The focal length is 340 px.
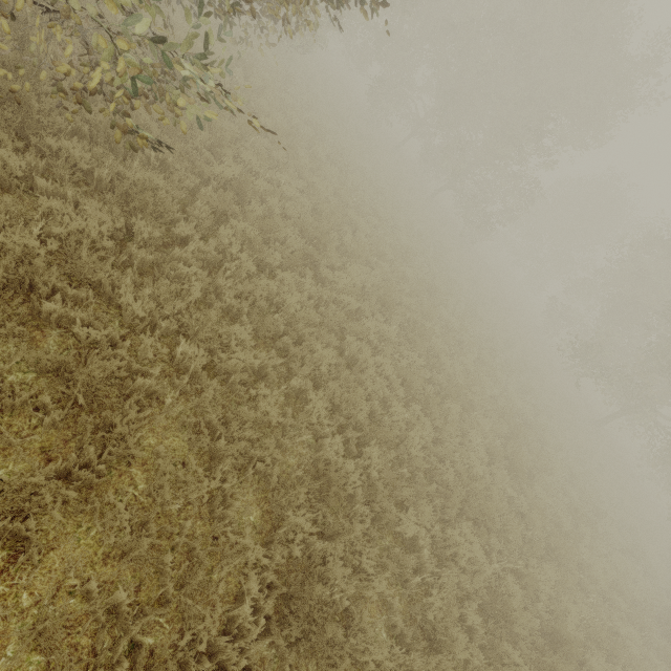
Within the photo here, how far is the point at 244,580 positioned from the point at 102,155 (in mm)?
6396

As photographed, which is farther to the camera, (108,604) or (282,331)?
(282,331)

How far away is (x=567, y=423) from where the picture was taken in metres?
17.2

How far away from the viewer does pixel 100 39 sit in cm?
309

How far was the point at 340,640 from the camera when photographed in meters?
3.94

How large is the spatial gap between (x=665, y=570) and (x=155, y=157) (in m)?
22.4

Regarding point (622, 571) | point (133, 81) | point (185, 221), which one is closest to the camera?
point (133, 81)

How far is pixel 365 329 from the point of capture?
8195mm

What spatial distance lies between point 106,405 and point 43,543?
1.24 meters

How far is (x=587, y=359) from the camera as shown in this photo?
18.6 meters

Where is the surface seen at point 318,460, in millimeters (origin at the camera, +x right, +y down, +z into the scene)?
(-270, 1955, 5234)

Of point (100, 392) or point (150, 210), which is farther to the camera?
point (150, 210)

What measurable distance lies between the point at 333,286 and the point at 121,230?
4.56m

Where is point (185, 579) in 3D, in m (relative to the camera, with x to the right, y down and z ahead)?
(-1.49, 2.42, 3.33)

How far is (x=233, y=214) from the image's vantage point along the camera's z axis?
7207mm

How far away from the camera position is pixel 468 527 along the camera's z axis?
6551mm

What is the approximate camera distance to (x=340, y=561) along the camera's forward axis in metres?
4.29

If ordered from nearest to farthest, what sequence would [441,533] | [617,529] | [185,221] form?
[185,221], [441,533], [617,529]

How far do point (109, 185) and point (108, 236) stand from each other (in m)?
0.95

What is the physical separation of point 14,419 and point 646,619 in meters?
15.6

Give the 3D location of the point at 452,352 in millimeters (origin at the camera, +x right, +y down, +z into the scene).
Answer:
(4198, 621, 12047)

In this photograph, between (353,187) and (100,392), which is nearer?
(100,392)

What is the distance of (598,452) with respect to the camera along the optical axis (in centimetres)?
1788
